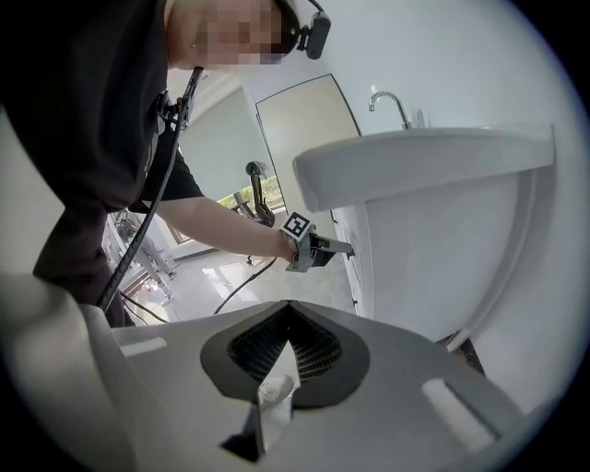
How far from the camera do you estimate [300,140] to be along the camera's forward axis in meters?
1.24

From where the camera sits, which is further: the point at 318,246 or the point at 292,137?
the point at 292,137

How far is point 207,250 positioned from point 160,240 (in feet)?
6.24

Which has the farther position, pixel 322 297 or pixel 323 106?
pixel 323 106

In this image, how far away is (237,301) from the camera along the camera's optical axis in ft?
4.00

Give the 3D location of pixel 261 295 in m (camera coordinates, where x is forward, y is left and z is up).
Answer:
(1.204, 0.268, -0.589)

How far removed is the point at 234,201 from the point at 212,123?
153.4 cm

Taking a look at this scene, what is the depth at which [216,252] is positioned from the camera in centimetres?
289.9

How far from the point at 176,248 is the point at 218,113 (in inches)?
137.79

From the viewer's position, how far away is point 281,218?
225.1cm

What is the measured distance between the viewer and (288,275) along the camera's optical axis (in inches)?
52.77

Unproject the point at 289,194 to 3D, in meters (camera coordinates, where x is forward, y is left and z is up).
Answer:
(1.398, 0.004, 0.378)

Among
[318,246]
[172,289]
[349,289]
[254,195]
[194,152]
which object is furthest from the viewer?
[194,152]

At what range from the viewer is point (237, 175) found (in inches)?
89.43

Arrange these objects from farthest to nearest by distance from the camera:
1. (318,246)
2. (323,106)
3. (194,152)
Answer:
(194,152), (323,106), (318,246)

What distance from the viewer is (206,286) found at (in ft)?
5.55

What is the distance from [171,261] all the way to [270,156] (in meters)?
4.19

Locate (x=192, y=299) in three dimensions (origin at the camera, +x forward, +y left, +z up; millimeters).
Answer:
(1480, 1271, -875)

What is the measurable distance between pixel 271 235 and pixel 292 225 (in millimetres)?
59

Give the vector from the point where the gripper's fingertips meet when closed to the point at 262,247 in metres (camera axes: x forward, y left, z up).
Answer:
(0.231, 0.062, 0.014)

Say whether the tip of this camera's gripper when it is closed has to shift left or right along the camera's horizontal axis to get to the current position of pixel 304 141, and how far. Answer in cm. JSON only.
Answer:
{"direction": "right", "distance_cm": 14.9}

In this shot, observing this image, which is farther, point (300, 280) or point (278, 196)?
point (278, 196)

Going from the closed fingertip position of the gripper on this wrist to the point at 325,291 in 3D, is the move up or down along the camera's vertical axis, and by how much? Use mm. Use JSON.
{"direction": "down", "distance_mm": 393}

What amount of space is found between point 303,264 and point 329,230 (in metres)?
1.11

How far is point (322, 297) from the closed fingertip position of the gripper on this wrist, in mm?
956

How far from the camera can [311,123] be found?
3.839 ft

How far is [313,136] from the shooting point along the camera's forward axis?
3.922 feet
